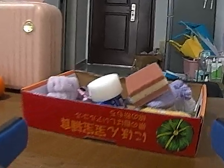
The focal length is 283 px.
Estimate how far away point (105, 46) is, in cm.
512.6
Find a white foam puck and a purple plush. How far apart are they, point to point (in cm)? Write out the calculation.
White foam puck: at (105, 88), depth ~ 50.6 cm
Purple plush: at (63, 88), depth ~ 51.8 cm
Offset in the image plane ~ 8.0 cm
Depth offset = 51.8 - 50.6 = 1.2 cm
Distance = sqrt(offset in the image plane**2 + depth offset**2) = sqrt(8.0**2 + 1.2**2) = 8.1 cm
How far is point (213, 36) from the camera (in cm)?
313.4
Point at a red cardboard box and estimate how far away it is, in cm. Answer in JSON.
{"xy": [116, 127], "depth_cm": 45.4}
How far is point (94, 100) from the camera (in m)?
0.517
